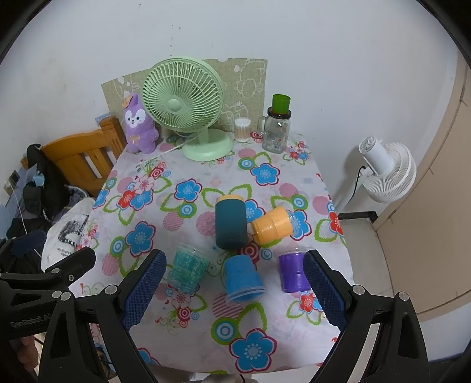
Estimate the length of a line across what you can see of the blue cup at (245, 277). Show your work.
Actual size: about 5.9 cm
Edge pixels: (225, 279), (260, 277)
Apparent size = sqrt((260 - 225)^2 + (279 - 277)^2) = 35 px
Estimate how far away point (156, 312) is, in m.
0.290
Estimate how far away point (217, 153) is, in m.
0.555
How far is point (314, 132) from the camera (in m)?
0.659
